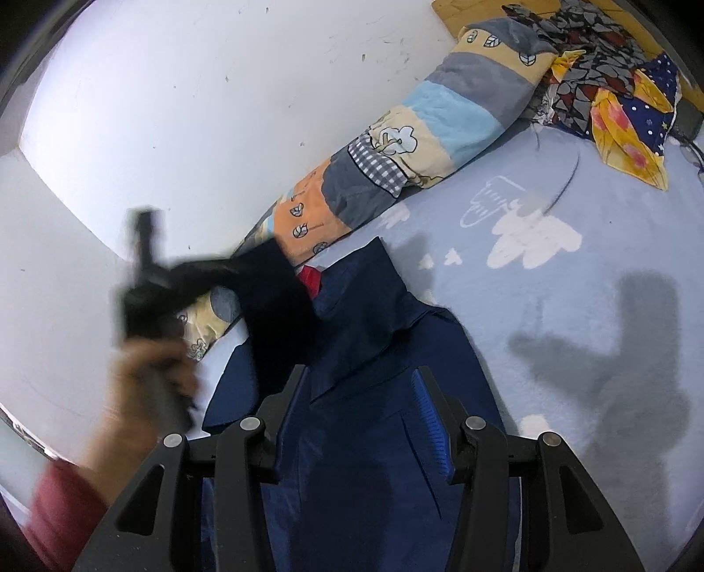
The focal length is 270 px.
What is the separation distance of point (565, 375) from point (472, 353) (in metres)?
0.099

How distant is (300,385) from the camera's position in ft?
0.330

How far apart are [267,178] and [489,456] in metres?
1.162

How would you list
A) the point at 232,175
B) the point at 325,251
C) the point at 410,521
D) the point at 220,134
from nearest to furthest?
the point at 410,521, the point at 325,251, the point at 220,134, the point at 232,175

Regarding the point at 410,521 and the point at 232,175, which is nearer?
the point at 410,521

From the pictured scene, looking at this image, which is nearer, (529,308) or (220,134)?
(529,308)

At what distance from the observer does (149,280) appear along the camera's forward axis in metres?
0.163

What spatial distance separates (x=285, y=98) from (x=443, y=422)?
1129 mm

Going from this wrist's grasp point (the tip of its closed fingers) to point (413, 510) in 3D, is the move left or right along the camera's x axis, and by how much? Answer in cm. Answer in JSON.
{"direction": "right", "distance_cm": 5.3}

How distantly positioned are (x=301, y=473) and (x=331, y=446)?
2.42 inches

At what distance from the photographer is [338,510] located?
9.22 inches

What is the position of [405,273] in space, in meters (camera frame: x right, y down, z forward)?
(0.077, -0.044, 0.411)

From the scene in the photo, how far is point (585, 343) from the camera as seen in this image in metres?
0.182

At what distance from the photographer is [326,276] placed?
55.0 cm

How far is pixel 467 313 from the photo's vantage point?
0.976 feet

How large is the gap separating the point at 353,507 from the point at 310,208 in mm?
580

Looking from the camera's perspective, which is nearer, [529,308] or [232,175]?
[529,308]

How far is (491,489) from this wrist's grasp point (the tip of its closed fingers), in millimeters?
87

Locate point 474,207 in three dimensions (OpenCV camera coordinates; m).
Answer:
(0.191, -0.153, 0.386)

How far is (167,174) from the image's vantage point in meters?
0.886

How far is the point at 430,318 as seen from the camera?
0.315 metres

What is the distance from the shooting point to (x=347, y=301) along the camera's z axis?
0.426 m

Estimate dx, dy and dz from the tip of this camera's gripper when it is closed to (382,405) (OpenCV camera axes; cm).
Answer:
(2.9, 8.0, 16.1)

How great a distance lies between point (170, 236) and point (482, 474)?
1.435 meters

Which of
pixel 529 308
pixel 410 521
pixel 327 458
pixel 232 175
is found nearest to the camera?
pixel 410 521

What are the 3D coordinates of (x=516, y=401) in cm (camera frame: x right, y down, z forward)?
(14.8, 9.1, 20.5)

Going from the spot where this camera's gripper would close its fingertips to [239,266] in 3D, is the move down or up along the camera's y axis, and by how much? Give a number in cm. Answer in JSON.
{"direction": "up", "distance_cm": 6.9}
